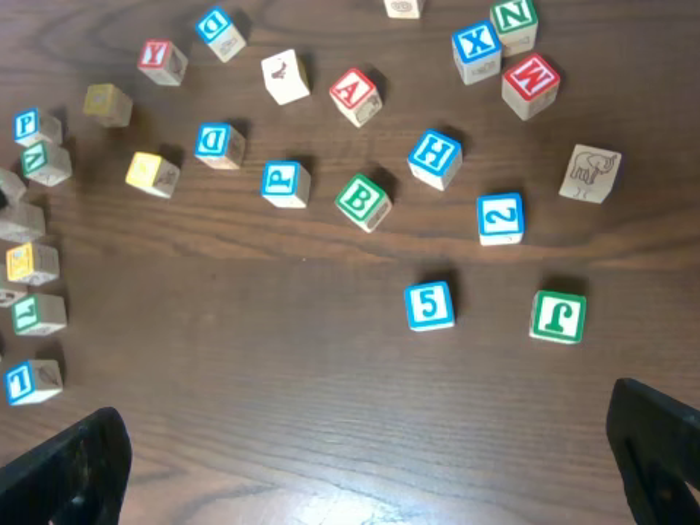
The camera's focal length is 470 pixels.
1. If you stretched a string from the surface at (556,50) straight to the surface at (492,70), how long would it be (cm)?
About 5.4 centimeters.
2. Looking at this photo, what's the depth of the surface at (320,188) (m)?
I'd estimate 0.407 meters.
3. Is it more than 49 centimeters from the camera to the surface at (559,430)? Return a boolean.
false
